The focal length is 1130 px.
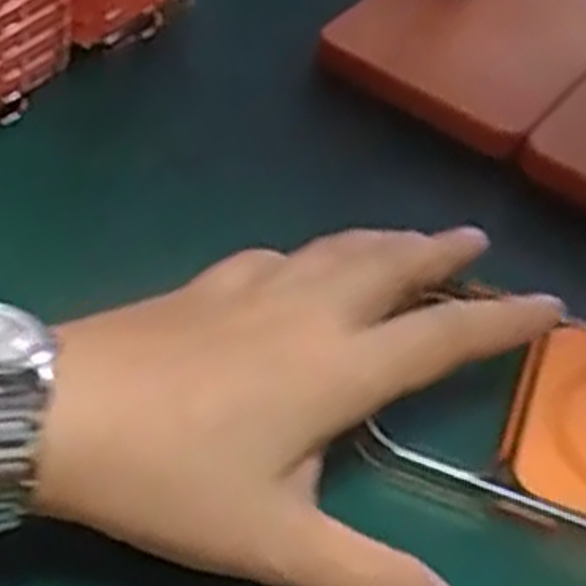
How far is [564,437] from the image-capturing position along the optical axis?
35.7cm

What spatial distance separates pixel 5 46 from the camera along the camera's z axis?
41.8cm

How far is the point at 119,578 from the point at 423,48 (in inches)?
10.48

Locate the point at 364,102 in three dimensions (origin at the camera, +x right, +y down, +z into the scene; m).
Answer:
(0.029, -0.079, 0.470)

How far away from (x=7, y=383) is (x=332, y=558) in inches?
3.91

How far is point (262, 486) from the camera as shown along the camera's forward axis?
0.967 ft

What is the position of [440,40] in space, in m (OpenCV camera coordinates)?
(0.064, -0.110, 0.495)

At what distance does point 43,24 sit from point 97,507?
0.726 feet

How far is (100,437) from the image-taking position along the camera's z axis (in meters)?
0.273

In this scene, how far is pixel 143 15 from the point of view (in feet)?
1.600

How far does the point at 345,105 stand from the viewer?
1.554ft

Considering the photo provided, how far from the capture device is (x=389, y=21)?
49.9 cm

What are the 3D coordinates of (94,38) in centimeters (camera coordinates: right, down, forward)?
(-8.4, -10.7, 46.9)

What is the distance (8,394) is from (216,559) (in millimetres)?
74

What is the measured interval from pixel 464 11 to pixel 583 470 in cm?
24.0

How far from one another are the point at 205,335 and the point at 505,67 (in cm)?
23.8

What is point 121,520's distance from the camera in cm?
28.5

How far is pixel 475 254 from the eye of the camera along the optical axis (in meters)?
0.370
